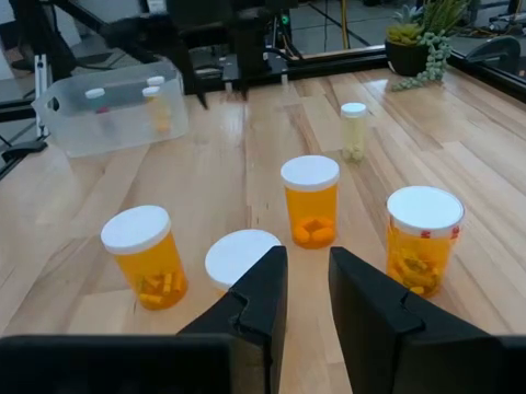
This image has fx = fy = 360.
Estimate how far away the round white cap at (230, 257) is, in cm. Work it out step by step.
Physical span ≈ 4.1 cm
Edges: (209, 276), (263, 230)
Span in the image = √((263 - 209)² + (276 - 230)²) = 71 px
Depth = focal length × physical span / span in the image = 360 × 4.1 / 71 = 20.8 cm
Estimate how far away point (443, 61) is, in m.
0.61
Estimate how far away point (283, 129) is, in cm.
51.0
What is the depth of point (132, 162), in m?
0.48
